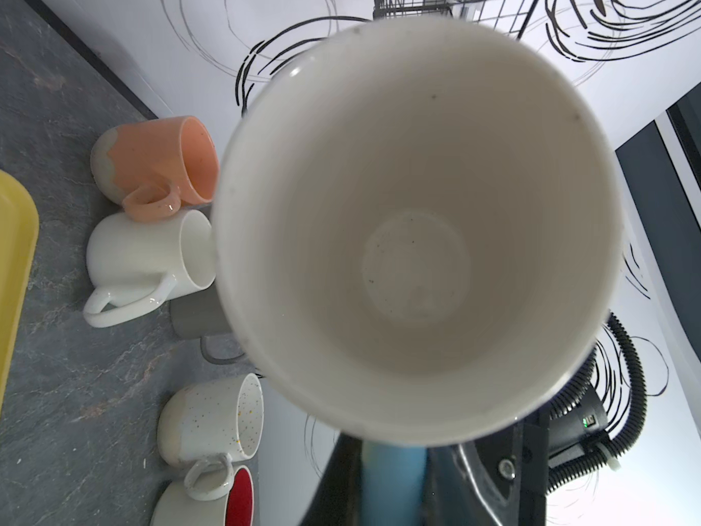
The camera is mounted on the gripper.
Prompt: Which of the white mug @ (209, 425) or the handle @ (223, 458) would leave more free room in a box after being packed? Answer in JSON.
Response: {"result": "the handle"}

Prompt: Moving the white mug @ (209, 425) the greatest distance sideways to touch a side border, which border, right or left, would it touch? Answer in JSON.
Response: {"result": "right"}

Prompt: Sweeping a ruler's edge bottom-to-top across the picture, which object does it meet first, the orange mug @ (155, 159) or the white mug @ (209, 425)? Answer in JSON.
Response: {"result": "the white mug"}

